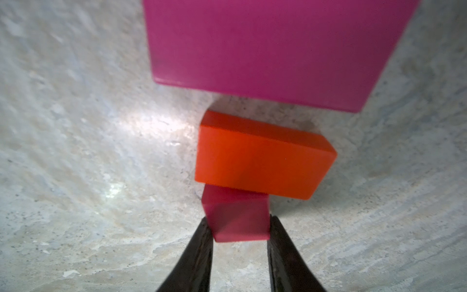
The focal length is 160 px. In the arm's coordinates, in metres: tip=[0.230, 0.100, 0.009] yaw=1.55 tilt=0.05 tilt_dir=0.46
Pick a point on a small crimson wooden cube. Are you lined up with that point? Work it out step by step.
Small crimson wooden cube: at (235, 214)
Where the gripper would land: (237, 223)
Error right in the picture ≈ -0.002 m
Error up in the picture ≈ 0.024 m
Picture right, in the arm's axes = (cos(yaw), sin(yaw)) = (cos(1.55), sin(1.55)) = (0.021, 1.000)
Picture up, in the arm's axes = (-sin(yaw), cos(yaw)) = (-1.000, 0.021)
Move = error right * picture right + error up * picture up = -0.002 * (0.021, 1.000) + 0.024 * (-1.000, 0.021) = (-0.024, -0.001) m
New position = tip + move = (0.230, 0.100) + (-0.024, -0.001) = (0.206, 0.099) m
Length of the move = sqrt((-0.024)^2 + (-0.001)^2) = 0.024 m
Lined up (within 0.02 m)? 0.024 >= 0.02, so no
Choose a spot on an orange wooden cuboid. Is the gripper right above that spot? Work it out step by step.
Orange wooden cuboid: at (260, 162)
Where the gripper would land: (237, 223)
Error right in the picture ≈ 0.008 m
Error up in the picture ≈ 0.053 m
Picture right, in the arm's axes = (cos(yaw), sin(yaw)) = (cos(1.55), sin(1.55)) = (0.021, 1.000)
Picture up, in the arm's axes = (-sin(yaw), cos(yaw)) = (-1.000, 0.021)
Move = error right * picture right + error up * picture up = 0.008 * (0.021, 1.000) + 0.053 * (-1.000, 0.021) = (-0.053, 0.009) m
New position = tip + move = (0.230, 0.100) + (-0.053, 0.009) = (0.177, 0.109) m
Length of the move = sqrt((-0.053)^2 + 0.009^2) = 0.054 m
Lined up (within 0.02 m)? 0.054 >= 0.02, so no
